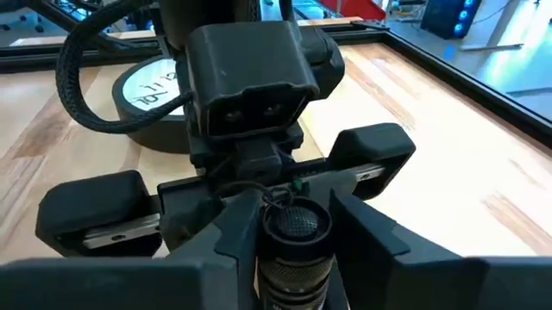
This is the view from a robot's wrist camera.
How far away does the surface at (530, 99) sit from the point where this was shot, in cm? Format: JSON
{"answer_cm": 190.9}

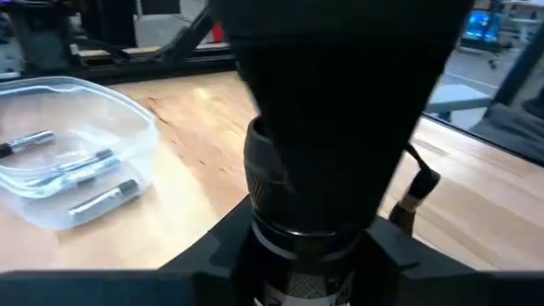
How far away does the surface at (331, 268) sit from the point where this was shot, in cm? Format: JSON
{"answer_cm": 6.9}

